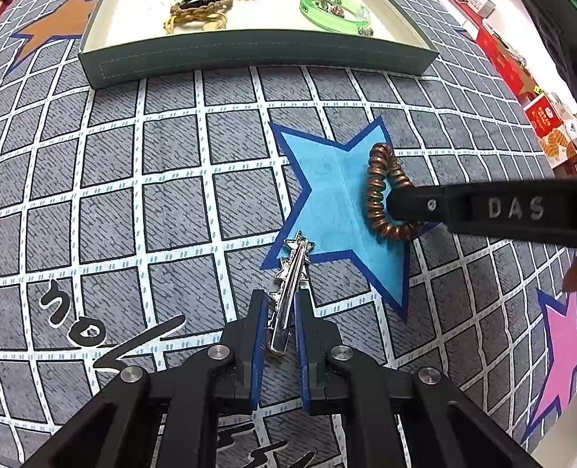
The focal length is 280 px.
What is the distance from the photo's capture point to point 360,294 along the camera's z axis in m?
0.147

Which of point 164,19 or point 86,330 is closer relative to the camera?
point 86,330

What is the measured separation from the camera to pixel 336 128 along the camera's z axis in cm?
17.6

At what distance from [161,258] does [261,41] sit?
0.485ft

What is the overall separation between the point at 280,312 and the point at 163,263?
0.199 ft

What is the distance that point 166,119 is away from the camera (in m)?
0.148

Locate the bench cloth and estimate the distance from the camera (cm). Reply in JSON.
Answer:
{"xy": [169, 196], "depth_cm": 13.7}

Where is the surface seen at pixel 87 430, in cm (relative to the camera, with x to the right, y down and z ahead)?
(-4.8, 4.9, 4.3)

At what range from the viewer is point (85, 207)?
124 millimetres

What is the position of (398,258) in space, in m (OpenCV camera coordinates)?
(0.065, 0.015, 0.159)

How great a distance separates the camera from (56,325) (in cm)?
10.3

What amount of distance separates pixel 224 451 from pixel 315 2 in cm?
36.0

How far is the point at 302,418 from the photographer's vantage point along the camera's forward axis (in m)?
0.121

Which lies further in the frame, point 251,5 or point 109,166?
point 251,5

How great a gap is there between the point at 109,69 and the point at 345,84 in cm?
16.9

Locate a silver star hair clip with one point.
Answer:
(290, 288)

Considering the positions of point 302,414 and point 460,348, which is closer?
point 302,414

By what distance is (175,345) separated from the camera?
4.64 inches

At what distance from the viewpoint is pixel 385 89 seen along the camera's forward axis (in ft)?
0.663
